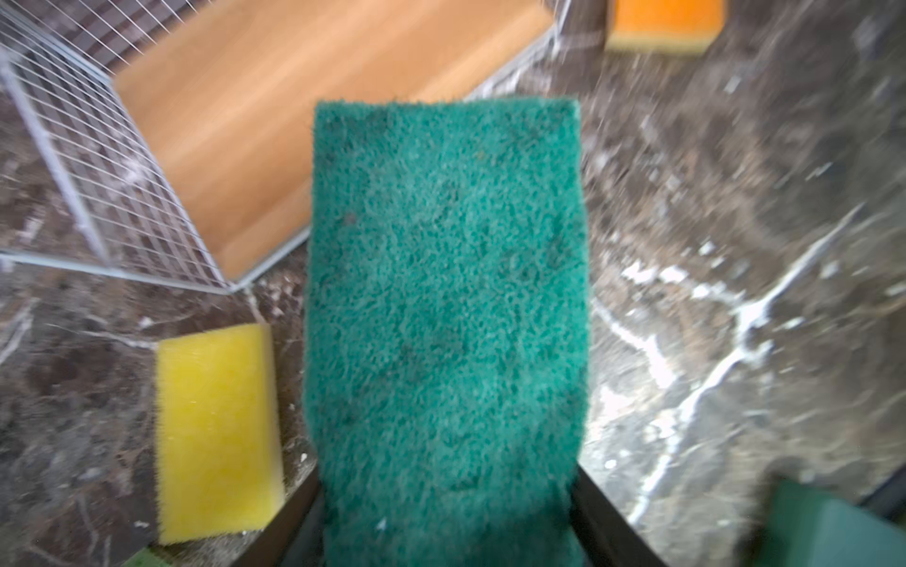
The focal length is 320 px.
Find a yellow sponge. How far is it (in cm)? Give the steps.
Location: (218, 432)
Endpoints: (156, 437), (278, 429)
Size in pixels = √((278 − 156)² + (437 − 429)²) = 122 px
Physical size ≈ 7.4 cm
Depth = focal length × physical size ÷ size in pixels = 320 × 7.4 ÷ 122 = 19.4 cm
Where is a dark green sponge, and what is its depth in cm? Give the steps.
Location: (448, 333)
Endpoints: (306, 332), (587, 332)
Size in pixels = 587 − 306 = 281 px
Physical size ≈ 6.1 cm
Depth = focal length × physical size ÷ size in pixels = 320 × 6.1 ÷ 281 = 6.9 cm
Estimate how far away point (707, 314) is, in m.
0.208
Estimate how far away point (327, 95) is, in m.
0.234
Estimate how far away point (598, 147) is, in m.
0.228
